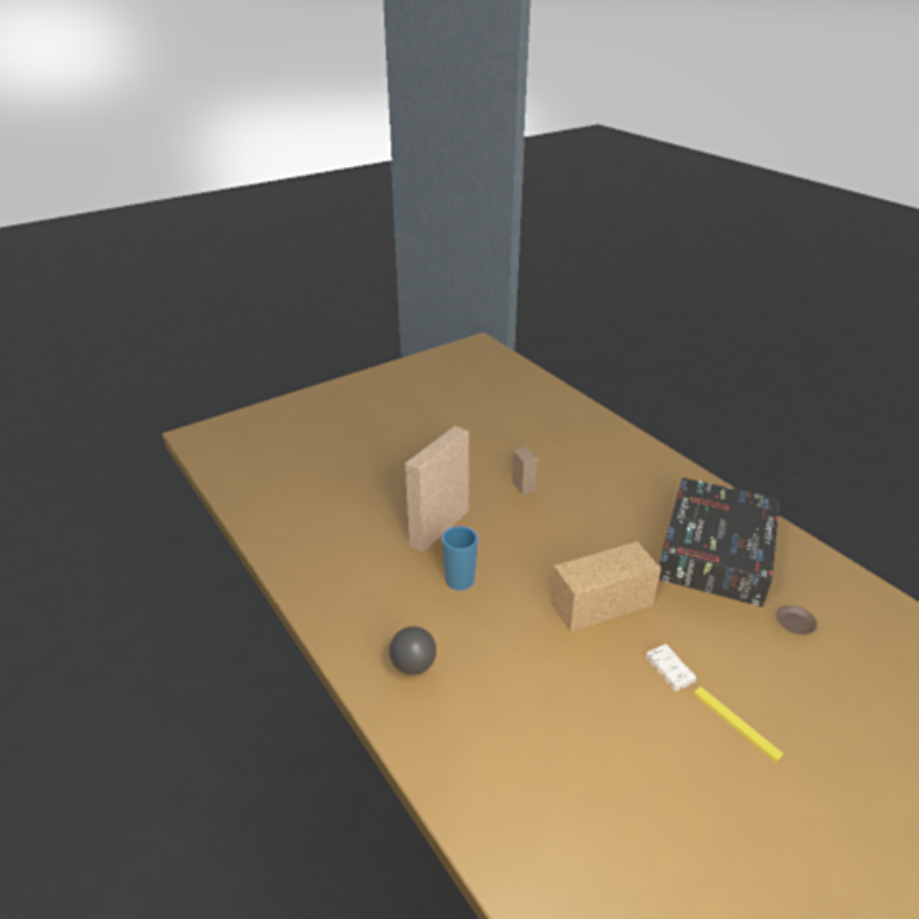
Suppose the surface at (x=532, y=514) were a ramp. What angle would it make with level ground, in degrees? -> 0
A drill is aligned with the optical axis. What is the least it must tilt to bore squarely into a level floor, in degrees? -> 54
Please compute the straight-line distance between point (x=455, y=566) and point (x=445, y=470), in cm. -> 13.9
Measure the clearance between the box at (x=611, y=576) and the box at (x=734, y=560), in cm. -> 3.1
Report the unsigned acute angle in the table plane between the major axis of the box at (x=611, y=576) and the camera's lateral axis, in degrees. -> 22
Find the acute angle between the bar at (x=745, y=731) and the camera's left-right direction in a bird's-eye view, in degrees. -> 53
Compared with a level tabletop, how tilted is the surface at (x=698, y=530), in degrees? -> 0
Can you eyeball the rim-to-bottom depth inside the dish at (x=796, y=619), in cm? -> 0.6
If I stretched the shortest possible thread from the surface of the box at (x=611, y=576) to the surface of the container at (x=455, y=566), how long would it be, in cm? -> 10.3
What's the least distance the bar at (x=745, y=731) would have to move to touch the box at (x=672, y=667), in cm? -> 1.1
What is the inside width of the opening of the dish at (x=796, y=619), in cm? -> 4.6
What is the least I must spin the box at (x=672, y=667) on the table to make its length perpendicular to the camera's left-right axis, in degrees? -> 26
